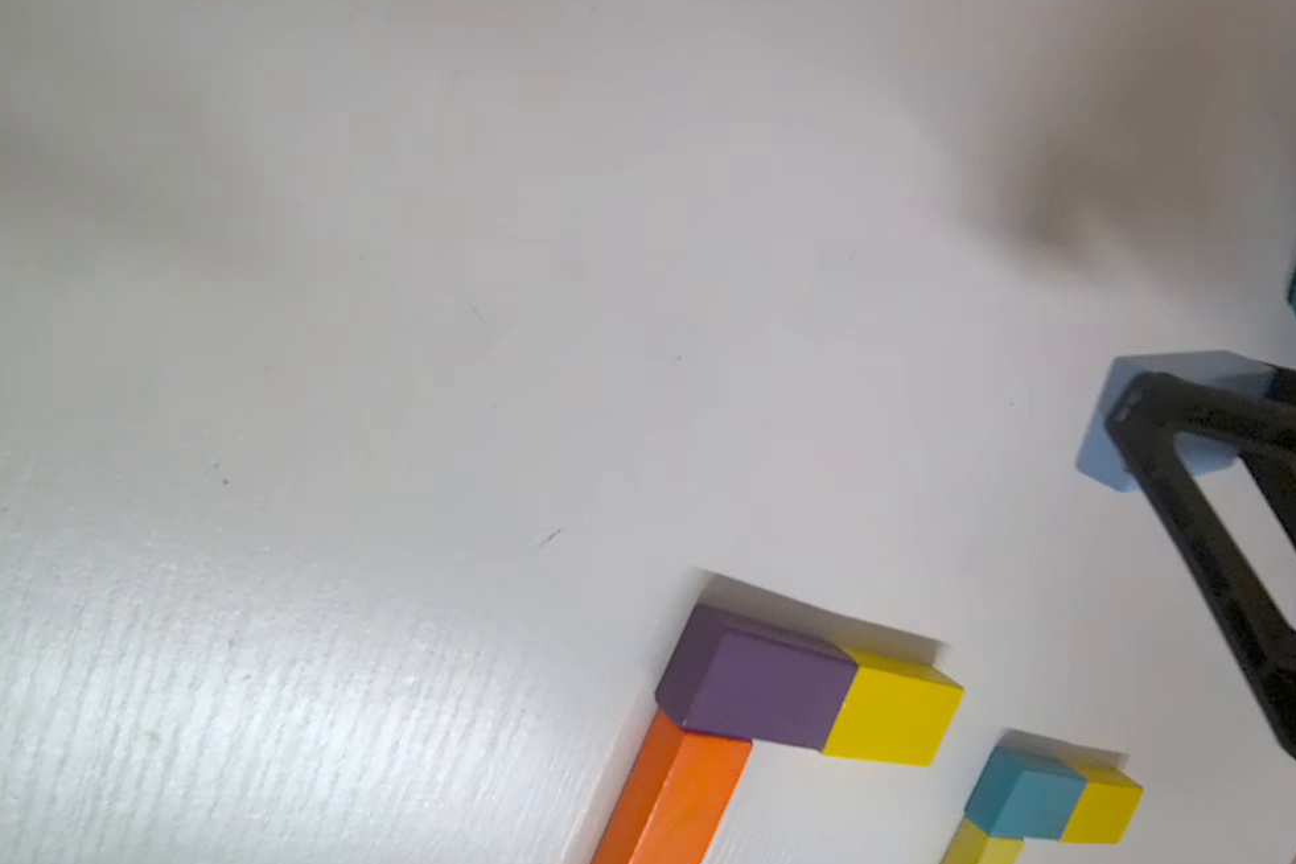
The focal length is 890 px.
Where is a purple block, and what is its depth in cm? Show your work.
Pixel: (752, 683)
Edges: (738, 737), (771, 626)
Size in the image = sqrt((771 - 738)**2 + (737 - 626)**2) = 116 px
Actual size ~ 3.2 cm
Depth = focal length * actual size / size in the image = 890 * 3.2 / 116 = 24.6 cm
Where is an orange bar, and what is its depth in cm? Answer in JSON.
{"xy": [665, 821], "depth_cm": 24.8}
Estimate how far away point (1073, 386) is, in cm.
31.0
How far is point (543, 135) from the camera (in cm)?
18.0
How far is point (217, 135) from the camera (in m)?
0.15
